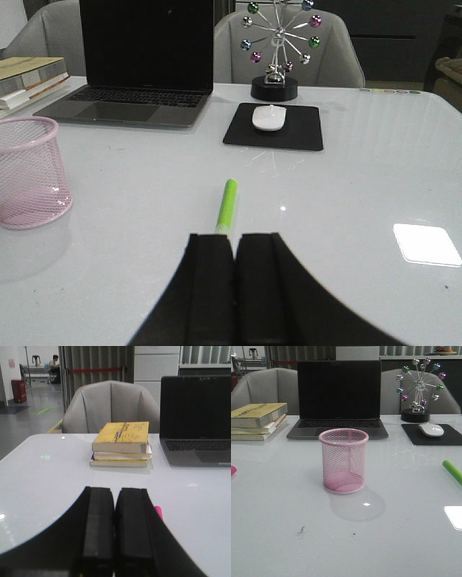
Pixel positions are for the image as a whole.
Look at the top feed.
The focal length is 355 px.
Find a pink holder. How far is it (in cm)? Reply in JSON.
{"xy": [29, 171], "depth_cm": 37.0}
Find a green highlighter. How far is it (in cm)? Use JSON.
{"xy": [227, 205], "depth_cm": 41.8}
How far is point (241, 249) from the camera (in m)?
0.11
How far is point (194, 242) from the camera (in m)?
0.11
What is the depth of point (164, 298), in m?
0.08
